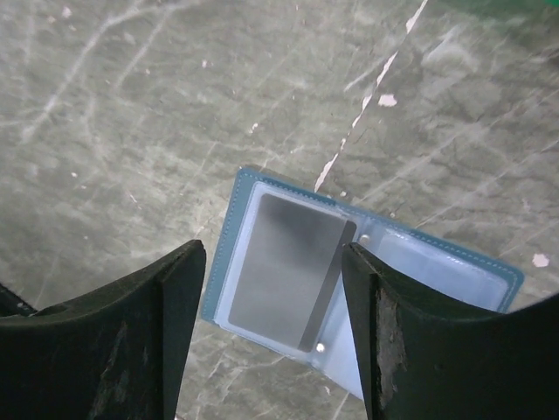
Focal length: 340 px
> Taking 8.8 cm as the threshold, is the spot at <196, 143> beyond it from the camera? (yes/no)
Yes
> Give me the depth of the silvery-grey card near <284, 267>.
About 20.6 cm
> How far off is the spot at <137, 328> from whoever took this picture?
About 8.5 cm
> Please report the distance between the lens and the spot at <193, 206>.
About 21.6 cm
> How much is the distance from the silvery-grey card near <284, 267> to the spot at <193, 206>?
About 6.8 cm
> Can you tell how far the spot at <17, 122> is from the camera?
About 23.9 cm
